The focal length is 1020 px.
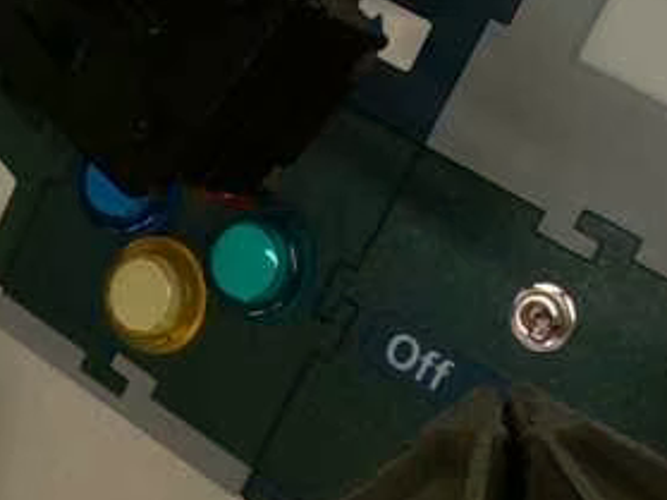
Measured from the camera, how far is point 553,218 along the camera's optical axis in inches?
9.95

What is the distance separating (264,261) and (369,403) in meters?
0.047

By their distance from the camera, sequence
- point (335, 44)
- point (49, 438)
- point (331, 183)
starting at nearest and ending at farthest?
1. point (335, 44)
2. point (331, 183)
3. point (49, 438)

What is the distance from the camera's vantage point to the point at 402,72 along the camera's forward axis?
27.0 cm

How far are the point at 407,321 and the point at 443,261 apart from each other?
0.018 m

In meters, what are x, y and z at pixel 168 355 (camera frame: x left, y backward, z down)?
(0.046, -0.295, 0.030)

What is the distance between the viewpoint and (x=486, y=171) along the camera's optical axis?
26.0 cm

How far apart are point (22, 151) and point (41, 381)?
13.6 cm

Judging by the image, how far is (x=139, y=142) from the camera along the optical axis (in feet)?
0.523

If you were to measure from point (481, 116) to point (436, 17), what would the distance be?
0.029 meters

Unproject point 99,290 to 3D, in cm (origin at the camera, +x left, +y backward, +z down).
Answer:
(6.7, -30.4, 1.2)

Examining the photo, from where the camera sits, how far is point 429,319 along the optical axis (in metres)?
0.265

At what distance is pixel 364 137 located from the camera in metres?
0.274

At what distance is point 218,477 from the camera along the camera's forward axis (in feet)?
0.943

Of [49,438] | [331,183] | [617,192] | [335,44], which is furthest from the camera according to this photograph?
[49,438]

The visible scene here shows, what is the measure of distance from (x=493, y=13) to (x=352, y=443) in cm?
11.9

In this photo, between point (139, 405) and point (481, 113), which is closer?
point (481, 113)

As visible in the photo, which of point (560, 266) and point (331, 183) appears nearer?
point (560, 266)

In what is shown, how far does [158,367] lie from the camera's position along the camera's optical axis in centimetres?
29.6

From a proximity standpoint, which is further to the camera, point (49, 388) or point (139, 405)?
point (49, 388)

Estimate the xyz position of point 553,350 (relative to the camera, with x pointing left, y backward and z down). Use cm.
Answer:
(-5.6, -25.1, 2.5)

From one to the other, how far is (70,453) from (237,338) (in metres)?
0.161

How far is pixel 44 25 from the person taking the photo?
0.580 ft
